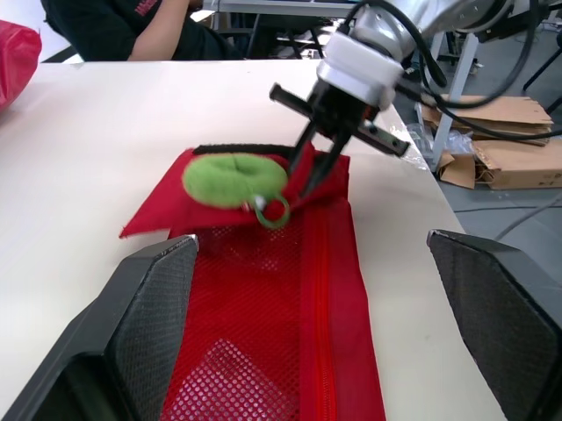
[INFO] the spot at pixel (326, 117) distance to camera (cm): 28
[INFO] distance camera to the spot at pixel (315, 407) (cm): 20
[INFO] camera distance difference the spot at pixel (183, 229) vs the spot at pixel (112, 338) (cm): 22
[INFO] Euclidean the spot at pixel (183, 229)–the spot at pixel (112, 338) (cm): 23
[INFO] the spot at pixel (479, 272) camera distance (cm): 8
[INFO] the spot at pixel (309, 309) depth value (cm): 25
